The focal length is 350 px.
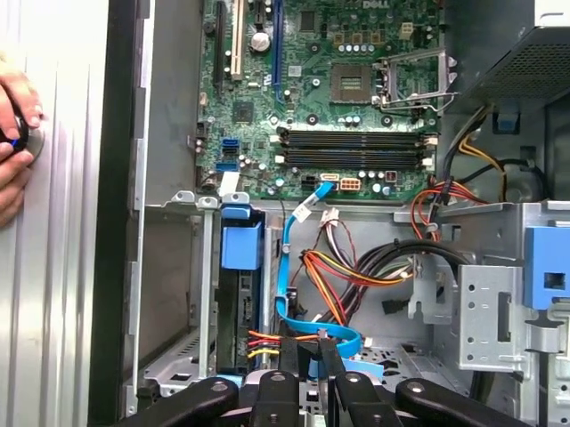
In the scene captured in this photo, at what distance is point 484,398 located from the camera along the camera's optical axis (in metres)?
0.214

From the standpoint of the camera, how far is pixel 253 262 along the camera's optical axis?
22.0 centimetres

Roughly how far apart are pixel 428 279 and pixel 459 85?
17.9 cm

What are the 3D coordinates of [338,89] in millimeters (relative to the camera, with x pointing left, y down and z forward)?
(-55, -131, 357)

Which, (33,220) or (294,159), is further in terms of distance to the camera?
(33,220)

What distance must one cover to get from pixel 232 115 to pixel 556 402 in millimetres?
341

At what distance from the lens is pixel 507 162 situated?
1.147ft

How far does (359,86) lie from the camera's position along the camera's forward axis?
0.356m

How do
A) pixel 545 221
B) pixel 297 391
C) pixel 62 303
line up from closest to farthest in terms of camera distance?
1. pixel 297 391
2. pixel 545 221
3. pixel 62 303

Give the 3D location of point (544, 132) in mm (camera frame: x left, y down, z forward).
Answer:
(-260, -86, 348)

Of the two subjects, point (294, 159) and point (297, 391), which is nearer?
point (297, 391)

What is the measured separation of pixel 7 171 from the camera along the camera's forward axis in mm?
370

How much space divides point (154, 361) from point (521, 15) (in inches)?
13.50

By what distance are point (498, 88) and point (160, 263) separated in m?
0.322

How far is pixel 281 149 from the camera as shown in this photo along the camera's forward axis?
34.2 cm

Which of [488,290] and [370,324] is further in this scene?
[370,324]

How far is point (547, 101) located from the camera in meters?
0.322

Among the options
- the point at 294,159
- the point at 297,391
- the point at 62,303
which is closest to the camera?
the point at 297,391

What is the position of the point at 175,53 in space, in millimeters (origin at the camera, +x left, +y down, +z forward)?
(99, -148, 314)

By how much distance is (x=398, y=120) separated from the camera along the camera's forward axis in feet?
1.159

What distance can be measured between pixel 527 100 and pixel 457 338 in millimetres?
244

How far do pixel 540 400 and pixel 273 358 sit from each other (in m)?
0.155

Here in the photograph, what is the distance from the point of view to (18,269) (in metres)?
0.401
